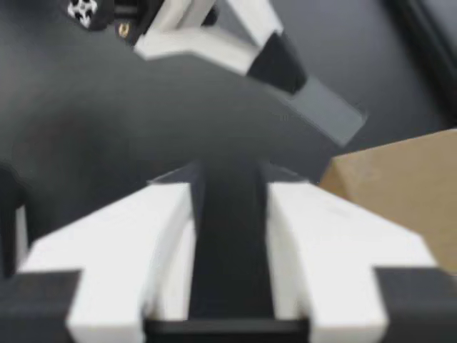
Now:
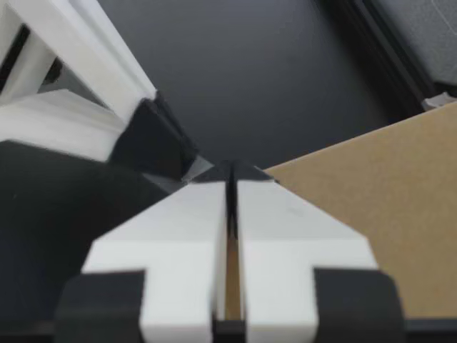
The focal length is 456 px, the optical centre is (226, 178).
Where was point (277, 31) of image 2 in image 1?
[379, 63]
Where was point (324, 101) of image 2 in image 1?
[412, 116]
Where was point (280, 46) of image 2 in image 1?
[380, 74]
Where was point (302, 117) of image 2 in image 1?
[394, 126]
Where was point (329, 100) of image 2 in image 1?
[416, 115]
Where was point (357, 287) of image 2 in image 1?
on the gripper
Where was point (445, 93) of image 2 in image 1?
out of view
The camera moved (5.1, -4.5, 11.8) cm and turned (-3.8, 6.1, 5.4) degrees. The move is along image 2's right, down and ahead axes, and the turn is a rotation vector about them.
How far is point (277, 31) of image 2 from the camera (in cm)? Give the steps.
Same point in image 1: (379, 63)
Lens distortion: small
Corrected for the turn = (379, 63) rotated by (3.8, -6.1, -5.4) degrees = (317, 22)
Disparity in x = 317 - 277 = 40 px
Pixels from centre = 317 - 226 = 91 px
Depth = (focal length * move right - pixels from centre * move ahead) / disparity = (456 * 5.1 - 91 * 11.8) / 40 = (2325.6 - 1073.8) / 40 = 1251.8 / 40 = 31.3 cm
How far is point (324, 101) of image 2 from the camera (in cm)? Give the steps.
Same point in image 1: (412, 116)
Lens distortion: small
Corrected for the turn = (412, 116) rotated by (3.8, -6.1, -5.4) degrees = (352, 73)
Disparity in x = 352 - 324 = 28 px
Pixels from centre = 352 - 226 = 126 px
Depth = (focal length * move right - pixels from centre * move ahead) / disparity = (456 * 5.1 - 126 * 11.8) / 28 = (2325.6 - 1486.8) / 28 = 838.8 / 28 = 30.0 cm
